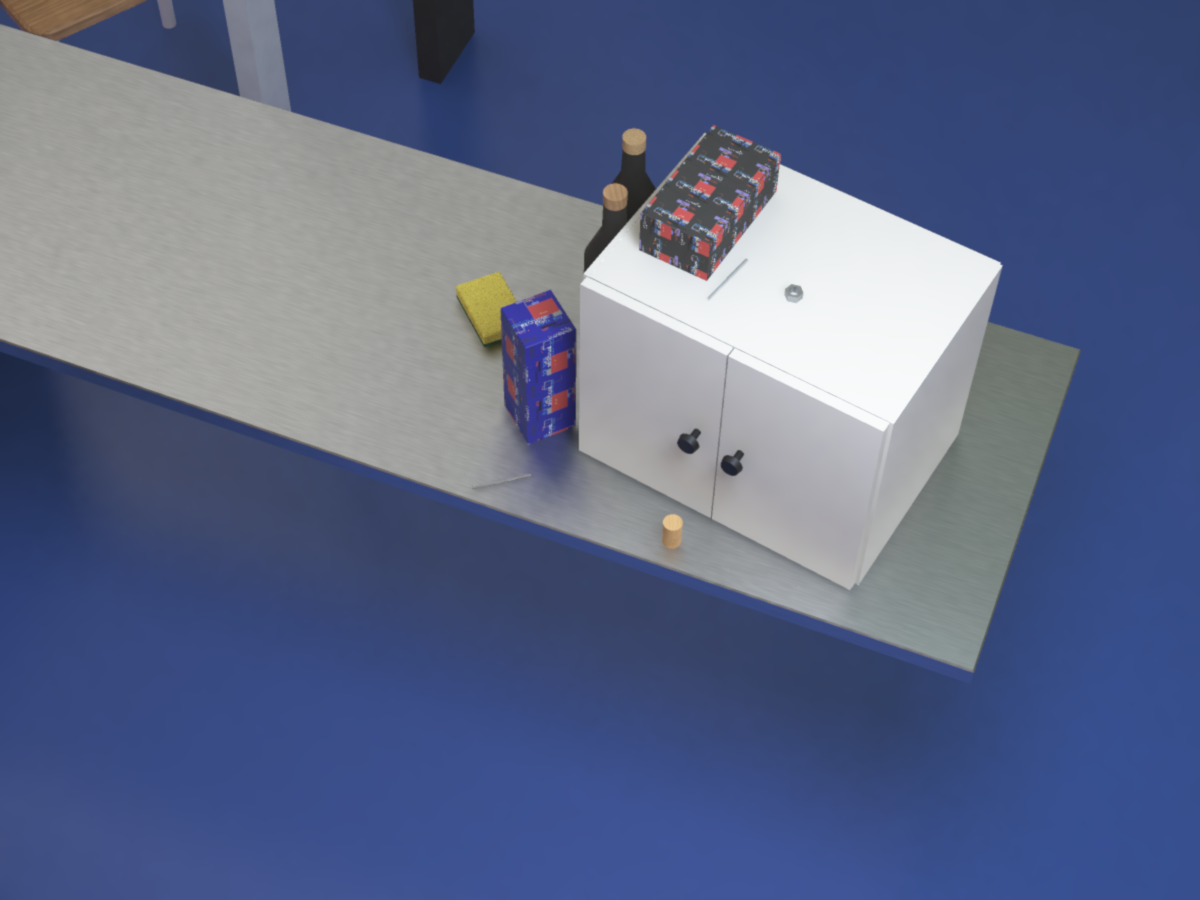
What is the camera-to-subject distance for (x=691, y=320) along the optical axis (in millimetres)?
2267

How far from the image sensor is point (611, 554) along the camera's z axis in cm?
248.2

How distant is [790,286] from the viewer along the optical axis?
90.03 inches

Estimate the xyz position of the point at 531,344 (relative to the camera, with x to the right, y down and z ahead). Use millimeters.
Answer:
(-84, -129, 2412)

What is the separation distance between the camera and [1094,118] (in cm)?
396.1

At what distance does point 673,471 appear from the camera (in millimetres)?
2469

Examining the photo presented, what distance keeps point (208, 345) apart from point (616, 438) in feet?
1.932

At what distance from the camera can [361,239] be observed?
9.120ft

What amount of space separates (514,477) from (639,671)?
0.747 metres

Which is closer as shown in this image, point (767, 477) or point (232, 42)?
point (767, 477)

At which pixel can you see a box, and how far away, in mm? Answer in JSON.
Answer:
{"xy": [539, 366], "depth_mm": 2450}

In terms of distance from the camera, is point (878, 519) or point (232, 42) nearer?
point (878, 519)

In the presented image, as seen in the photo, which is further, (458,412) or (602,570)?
(602,570)

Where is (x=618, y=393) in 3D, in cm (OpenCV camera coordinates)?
(2.3, -6.9, 241.5)

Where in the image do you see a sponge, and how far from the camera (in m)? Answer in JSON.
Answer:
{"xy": [485, 305], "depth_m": 2.677}

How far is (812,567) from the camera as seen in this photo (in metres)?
2.446

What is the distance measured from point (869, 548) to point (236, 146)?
1.140 metres

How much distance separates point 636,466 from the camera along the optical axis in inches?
98.79

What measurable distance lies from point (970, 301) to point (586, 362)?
0.467 metres
